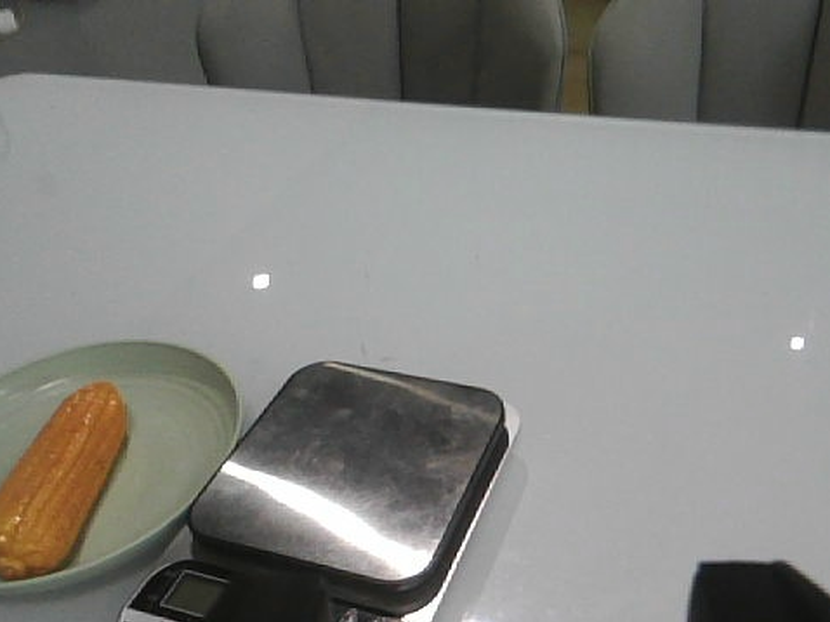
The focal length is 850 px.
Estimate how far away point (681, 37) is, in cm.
100.1
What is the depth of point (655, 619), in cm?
41.3
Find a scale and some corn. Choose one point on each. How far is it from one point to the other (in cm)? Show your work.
Scale: at (362, 476), depth ≈ 44.7 cm
Corn: at (33, 522), depth ≈ 43.9 cm
Offset in the image plane ≈ 16.6 cm
Depth offset = 44.7 − 43.9 = 0.8 cm
Straight-line distance = √(offset in the image plane² + depth offset²) = √(16.6² + 0.8²) = 16.6 cm
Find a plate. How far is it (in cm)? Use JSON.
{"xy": [179, 395], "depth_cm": 55.4}
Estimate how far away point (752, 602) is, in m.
0.103
